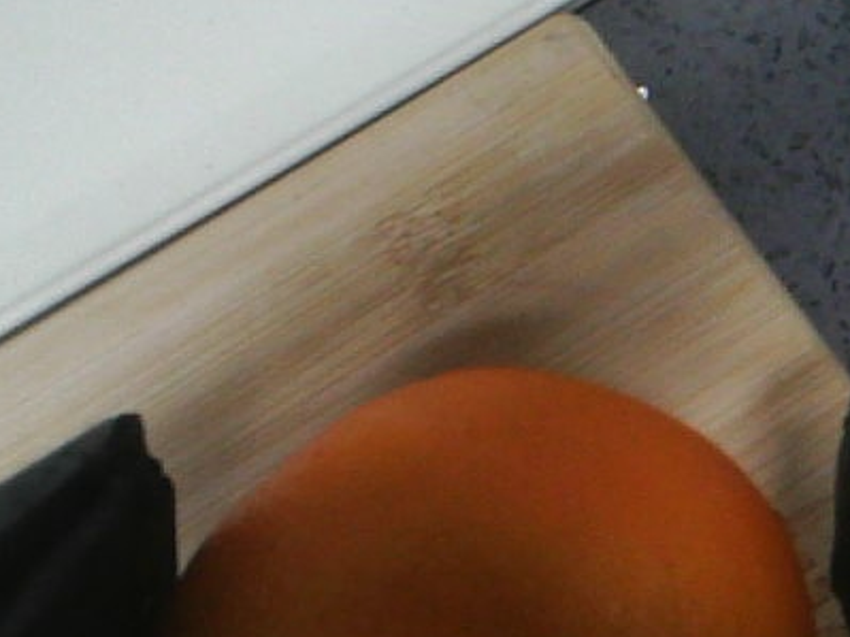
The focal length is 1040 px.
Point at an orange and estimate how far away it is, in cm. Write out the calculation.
Pixel: (512, 606)
Endpoints: (175, 599), (808, 599)
Span in the image = 808 - 175 = 633 px
Actual span ~ 6.6 cm
Distance from the camera = focal length * actual span / span in the image = 1040 * 6.6 / 633 = 10.8 cm
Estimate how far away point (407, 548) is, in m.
0.10
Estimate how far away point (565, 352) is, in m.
0.16
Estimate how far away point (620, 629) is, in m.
0.10
